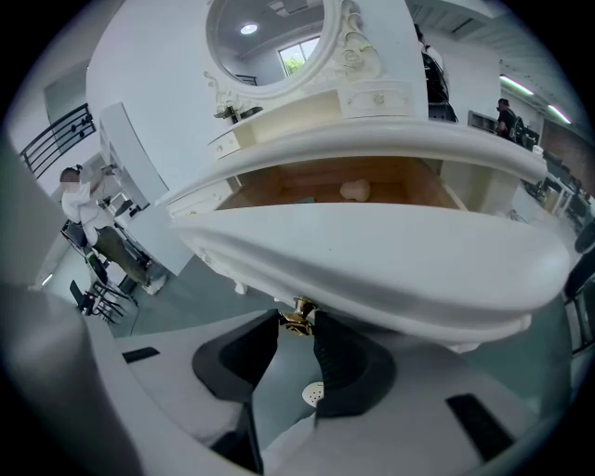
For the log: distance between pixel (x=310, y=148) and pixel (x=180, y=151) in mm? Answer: 1117
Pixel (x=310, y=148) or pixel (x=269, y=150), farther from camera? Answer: pixel (x=269, y=150)
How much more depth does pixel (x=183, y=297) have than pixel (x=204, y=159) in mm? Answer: 338
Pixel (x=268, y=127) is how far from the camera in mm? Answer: 459
